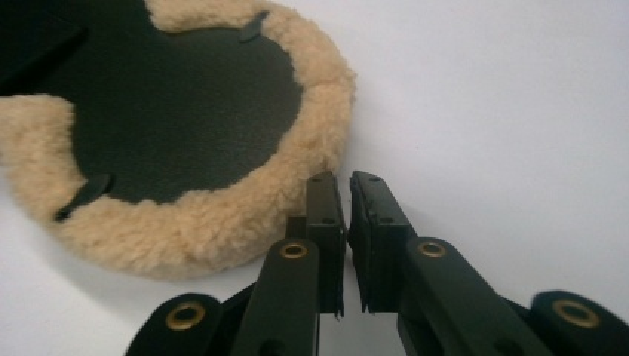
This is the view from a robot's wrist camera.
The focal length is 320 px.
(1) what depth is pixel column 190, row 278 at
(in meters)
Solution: about 0.097 meters
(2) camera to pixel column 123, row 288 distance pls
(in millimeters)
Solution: about 116 millimeters
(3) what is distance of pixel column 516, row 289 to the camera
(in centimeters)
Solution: about 11.0 centimeters
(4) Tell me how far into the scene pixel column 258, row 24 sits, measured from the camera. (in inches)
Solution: about 6.3 inches
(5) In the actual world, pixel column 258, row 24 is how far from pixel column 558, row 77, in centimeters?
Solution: about 15.1 centimeters
